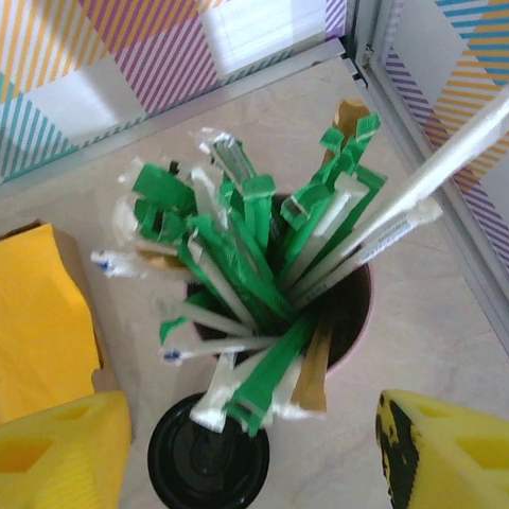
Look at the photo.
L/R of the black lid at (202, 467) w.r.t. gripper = left
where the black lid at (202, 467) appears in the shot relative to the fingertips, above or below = below
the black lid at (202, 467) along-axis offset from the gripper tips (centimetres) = 14.7
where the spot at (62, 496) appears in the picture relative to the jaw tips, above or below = below
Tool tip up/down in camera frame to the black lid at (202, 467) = down
